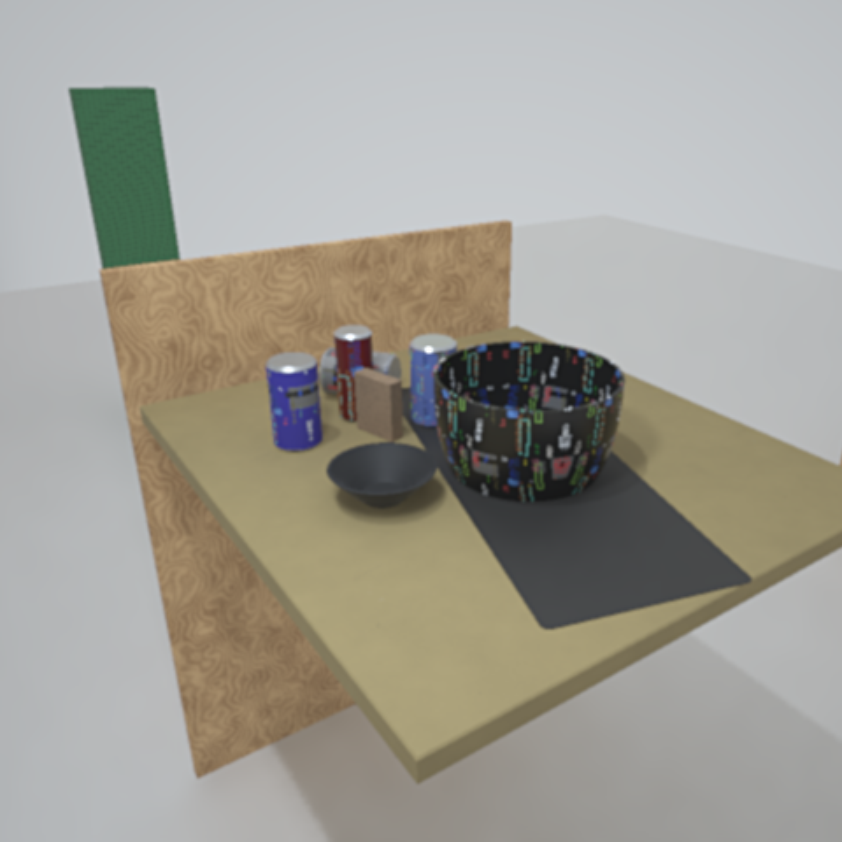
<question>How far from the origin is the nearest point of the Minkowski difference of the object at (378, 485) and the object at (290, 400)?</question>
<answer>0.099 m.</answer>
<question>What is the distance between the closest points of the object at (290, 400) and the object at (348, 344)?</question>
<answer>0.053 m.</answer>
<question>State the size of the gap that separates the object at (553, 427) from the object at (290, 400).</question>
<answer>0.162 m.</answer>
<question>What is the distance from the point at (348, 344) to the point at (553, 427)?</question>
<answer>0.356 m.</answer>
